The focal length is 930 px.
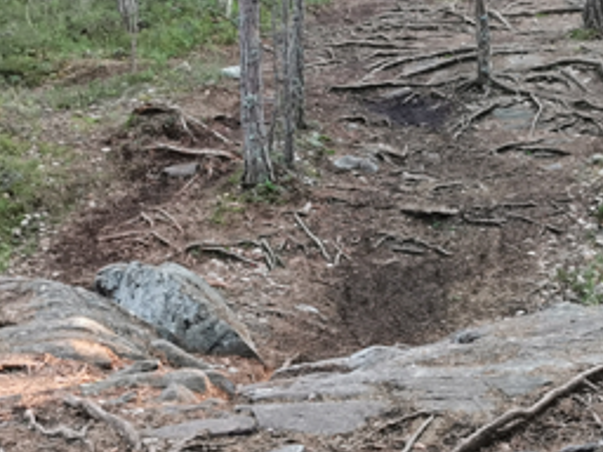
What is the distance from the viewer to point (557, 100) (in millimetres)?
13744

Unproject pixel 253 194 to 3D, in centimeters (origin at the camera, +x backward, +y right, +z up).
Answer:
(-1064, -54, 37)

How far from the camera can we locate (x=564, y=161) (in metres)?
12.1

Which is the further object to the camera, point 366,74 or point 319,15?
point 319,15

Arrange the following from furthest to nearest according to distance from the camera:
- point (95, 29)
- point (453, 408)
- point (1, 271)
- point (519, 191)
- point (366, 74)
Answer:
point (95, 29) → point (366, 74) → point (519, 191) → point (1, 271) → point (453, 408)

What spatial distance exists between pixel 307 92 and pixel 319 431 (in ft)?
36.1

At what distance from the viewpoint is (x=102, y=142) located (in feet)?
40.3

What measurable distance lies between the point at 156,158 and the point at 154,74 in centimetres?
445

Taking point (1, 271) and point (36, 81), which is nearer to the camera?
point (1, 271)

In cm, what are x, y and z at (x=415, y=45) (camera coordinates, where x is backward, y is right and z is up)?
(-1691, 211, 332)

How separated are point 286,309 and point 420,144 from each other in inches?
208

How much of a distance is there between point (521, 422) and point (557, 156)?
328 inches

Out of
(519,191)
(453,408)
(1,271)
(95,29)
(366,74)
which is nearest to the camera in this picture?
(453,408)

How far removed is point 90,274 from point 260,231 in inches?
74.1

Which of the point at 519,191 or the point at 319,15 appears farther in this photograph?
the point at 319,15

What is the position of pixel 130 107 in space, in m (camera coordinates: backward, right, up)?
(-13.86, -2.50, 1.76)

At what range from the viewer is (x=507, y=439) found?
175 inches

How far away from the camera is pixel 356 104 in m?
14.7

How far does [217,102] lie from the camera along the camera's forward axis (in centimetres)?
1381

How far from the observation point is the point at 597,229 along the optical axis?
33.4ft

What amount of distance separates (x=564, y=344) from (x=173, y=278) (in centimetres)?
336

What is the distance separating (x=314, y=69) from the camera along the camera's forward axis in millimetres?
16437

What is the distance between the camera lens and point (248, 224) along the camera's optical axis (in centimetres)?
1018
